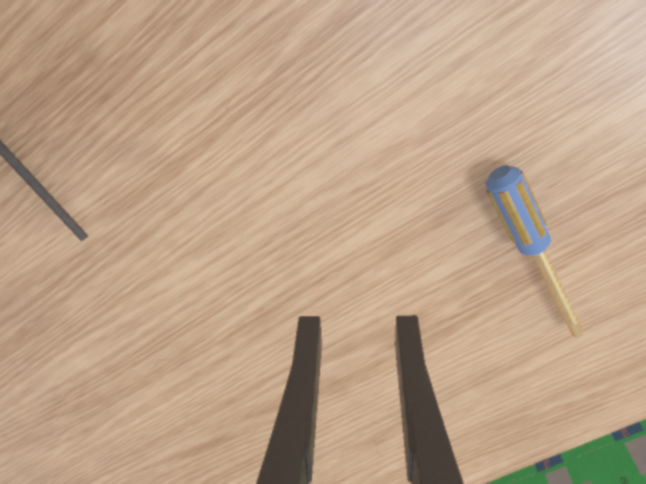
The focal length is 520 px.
Is point (485, 367) in excess of 600 mm from the lens?

no

distance from camera to point (236, 464)? Tell me briefly.

It's about 338 mm away.

Of point (495, 440) and point (635, 199), which one is farther from the camera? Tell me briefly.

It would be point (495, 440).

Which one is more in the foreground, the screwdriver at (528, 230) or point (360, 422)? Tell me briefly.

Looks like the screwdriver at (528, 230).

What distance separates point (182, 195) from the camera? Tell me briefly.

About 235 mm from the camera.

Tell me how far into the scene point (35, 260) sits, measured from the camera. Tell me briefly.

The camera is 257 mm from point (35, 260).

What is the direct line distance between the screwdriver at (528, 230) and point (35, 260)? Tell me briefly.

Close to 230 mm.

